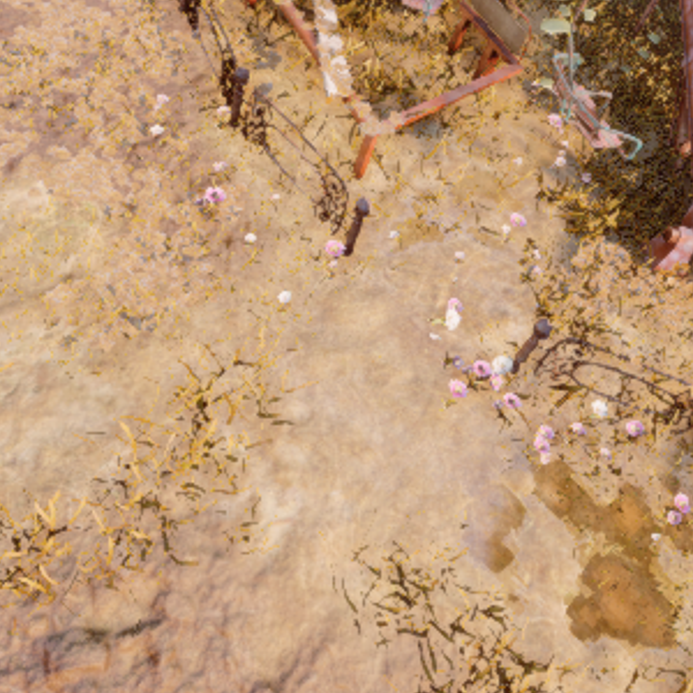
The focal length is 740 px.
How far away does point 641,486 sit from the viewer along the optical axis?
6673mm

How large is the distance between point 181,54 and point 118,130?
1.53m

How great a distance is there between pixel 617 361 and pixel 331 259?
3.11 meters

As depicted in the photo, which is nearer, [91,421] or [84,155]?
[91,421]

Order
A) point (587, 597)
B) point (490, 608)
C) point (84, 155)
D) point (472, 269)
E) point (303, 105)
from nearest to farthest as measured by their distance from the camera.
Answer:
point (490, 608) → point (587, 597) → point (84, 155) → point (472, 269) → point (303, 105)

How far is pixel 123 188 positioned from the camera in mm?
7110

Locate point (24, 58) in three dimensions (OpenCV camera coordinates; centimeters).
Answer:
(-329, -300, 757)

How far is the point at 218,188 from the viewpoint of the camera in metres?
6.90

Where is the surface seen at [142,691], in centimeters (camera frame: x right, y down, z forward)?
(-128, 215, 530)

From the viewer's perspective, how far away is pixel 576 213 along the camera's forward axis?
27.1 feet

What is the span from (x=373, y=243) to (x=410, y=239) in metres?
0.43

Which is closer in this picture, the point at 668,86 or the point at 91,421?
the point at 91,421

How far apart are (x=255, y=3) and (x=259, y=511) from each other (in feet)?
21.1

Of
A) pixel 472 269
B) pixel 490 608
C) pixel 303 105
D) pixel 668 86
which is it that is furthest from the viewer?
pixel 668 86

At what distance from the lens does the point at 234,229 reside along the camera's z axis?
23.5ft

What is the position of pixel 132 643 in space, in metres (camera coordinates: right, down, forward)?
(-1.37, 1.88, 5.38)

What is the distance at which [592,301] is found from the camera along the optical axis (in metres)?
7.75

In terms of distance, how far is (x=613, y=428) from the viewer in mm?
7022

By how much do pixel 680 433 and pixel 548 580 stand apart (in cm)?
218

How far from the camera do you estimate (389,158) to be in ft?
27.0

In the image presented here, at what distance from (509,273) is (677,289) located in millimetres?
2131

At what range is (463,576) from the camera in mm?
6049

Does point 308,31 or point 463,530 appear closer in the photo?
point 463,530
